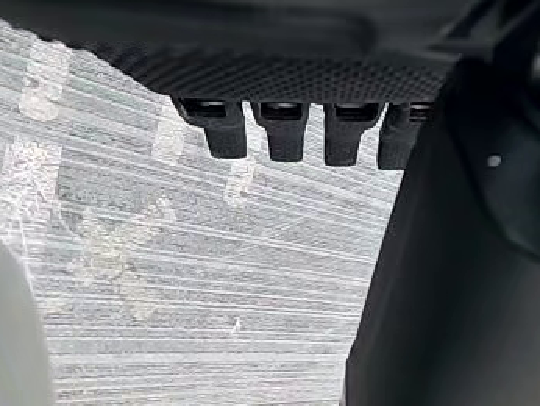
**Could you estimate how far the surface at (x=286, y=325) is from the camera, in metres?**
0.813

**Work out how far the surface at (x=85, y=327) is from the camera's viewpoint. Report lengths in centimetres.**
64.7

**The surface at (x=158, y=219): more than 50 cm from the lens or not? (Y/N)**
Y

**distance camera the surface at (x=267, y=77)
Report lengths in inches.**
2.8

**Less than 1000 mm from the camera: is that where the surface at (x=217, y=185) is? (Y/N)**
Y

